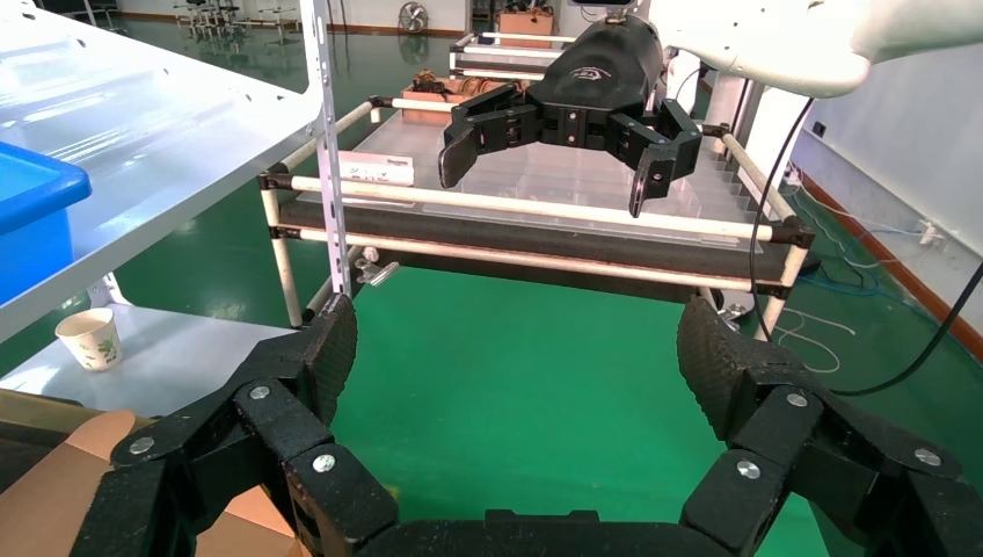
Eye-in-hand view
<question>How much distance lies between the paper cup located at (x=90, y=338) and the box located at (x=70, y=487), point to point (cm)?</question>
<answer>44.7 cm</answer>
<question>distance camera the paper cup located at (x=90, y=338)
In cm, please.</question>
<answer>76.5 cm</answer>
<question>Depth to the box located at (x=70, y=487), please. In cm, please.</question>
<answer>41.5 cm</answer>
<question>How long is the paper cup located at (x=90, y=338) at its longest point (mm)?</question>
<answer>95 mm</answer>
